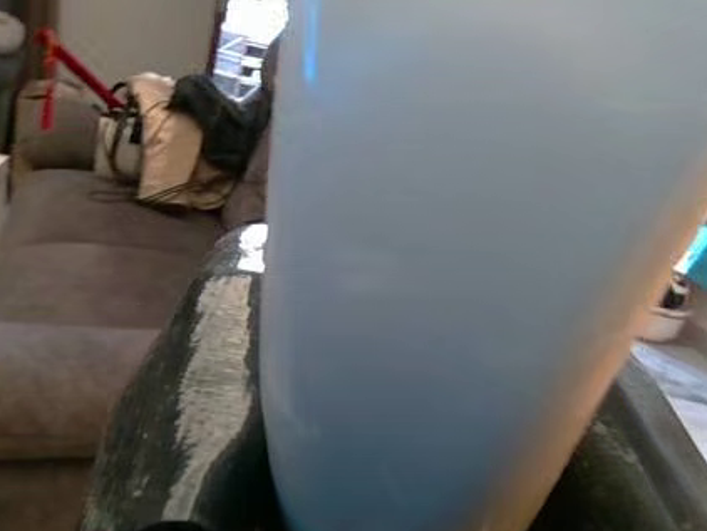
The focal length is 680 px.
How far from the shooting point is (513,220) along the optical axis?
6.2cm

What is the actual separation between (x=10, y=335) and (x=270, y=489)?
0.91 meters

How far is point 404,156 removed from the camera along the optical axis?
62mm

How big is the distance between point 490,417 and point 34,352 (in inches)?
34.75

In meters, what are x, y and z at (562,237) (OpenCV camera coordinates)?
(0.019, -0.003, 0.063)

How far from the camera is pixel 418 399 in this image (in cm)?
7.3

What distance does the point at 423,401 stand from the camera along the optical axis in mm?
73

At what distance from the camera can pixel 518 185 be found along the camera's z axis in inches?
2.43

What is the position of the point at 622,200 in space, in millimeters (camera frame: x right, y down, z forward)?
(24, -6, 62)

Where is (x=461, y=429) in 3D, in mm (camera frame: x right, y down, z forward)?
(11, 18, 74)

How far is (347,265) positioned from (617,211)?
25mm

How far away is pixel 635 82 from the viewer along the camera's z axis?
5.8cm

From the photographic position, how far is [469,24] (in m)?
0.06

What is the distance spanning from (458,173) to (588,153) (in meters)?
0.01

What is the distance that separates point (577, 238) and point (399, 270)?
0.02m

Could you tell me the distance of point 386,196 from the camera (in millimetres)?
64

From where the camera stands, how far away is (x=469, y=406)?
7.2 centimetres
